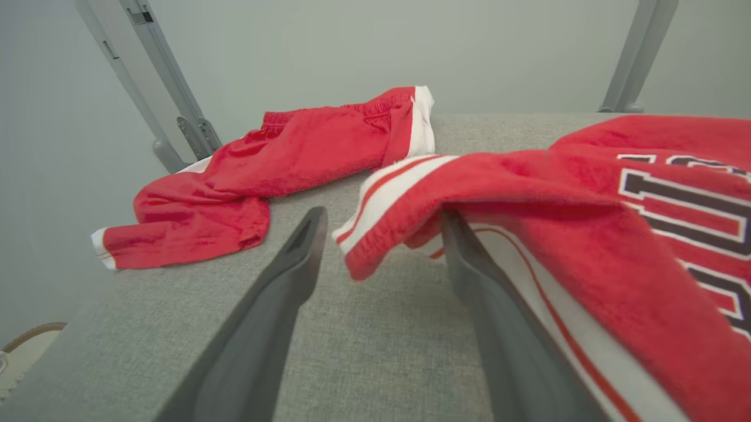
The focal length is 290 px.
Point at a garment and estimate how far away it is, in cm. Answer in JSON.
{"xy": [202, 208], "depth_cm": 24.2}
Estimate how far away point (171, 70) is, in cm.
67.0
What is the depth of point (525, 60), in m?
0.546
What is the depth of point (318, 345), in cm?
15.4
